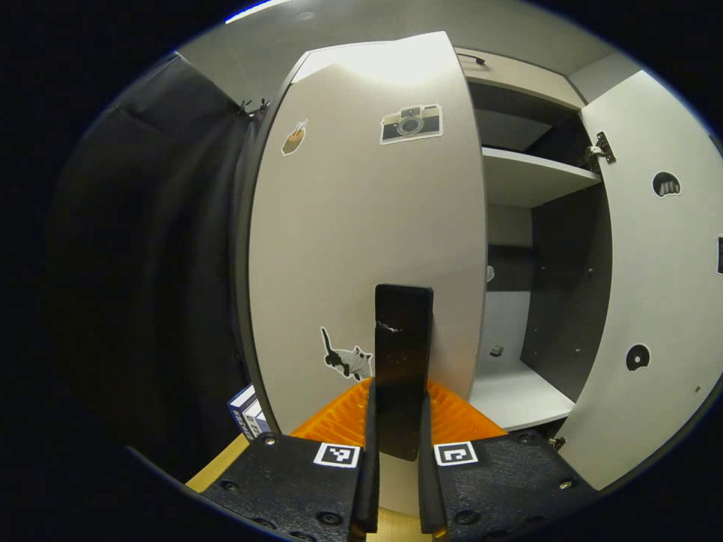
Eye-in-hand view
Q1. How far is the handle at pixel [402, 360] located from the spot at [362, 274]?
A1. 67 mm

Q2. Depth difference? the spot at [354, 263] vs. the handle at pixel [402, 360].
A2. 45 mm

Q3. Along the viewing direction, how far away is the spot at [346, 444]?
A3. 76 mm

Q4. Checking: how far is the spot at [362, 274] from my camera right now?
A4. 151 mm

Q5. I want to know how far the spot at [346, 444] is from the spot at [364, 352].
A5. 81 mm

